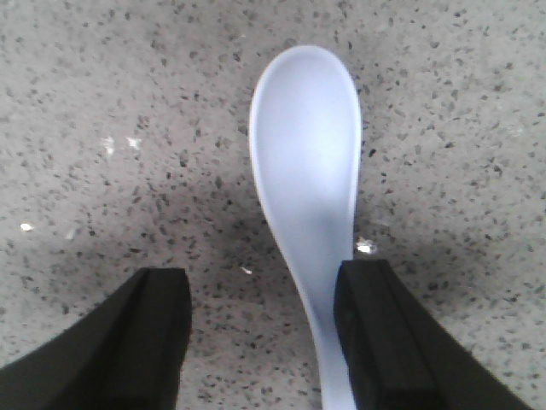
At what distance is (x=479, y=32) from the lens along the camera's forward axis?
0.144 metres

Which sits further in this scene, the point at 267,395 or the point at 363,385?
the point at 267,395

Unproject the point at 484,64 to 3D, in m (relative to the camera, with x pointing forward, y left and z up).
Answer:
(0.144, -0.075, 0.042)

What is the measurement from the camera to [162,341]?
0.080 metres

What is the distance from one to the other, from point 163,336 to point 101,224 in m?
0.073

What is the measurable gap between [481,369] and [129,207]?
110 mm

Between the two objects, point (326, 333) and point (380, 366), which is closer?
point (380, 366)

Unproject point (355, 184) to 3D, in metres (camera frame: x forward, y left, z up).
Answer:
(0.139, -0.030, 0.001)

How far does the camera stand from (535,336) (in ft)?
0.459

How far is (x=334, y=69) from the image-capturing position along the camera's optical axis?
0.127m

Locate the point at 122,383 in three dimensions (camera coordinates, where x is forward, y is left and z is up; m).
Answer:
(0.069, 0.023, -0.032)

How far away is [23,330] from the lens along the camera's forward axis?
0.151 m

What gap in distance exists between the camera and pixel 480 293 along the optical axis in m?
0.138

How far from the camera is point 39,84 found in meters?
0.144

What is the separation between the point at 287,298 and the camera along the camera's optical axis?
0.145m

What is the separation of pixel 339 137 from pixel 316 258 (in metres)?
0.039

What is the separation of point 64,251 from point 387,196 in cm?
11.1

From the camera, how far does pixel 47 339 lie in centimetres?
15.1

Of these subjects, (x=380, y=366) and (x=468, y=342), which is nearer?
(x=380, y=366)

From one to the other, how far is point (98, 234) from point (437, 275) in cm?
11.4

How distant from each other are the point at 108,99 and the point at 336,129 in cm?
7.6
